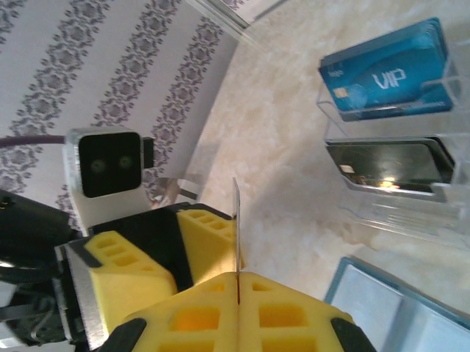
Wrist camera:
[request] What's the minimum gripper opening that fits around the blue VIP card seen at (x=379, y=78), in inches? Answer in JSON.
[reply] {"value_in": 2.2}
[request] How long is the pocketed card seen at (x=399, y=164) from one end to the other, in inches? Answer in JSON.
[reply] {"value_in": 3.5}
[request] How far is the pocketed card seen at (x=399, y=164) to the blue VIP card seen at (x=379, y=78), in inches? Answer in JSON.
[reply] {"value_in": 2.5}
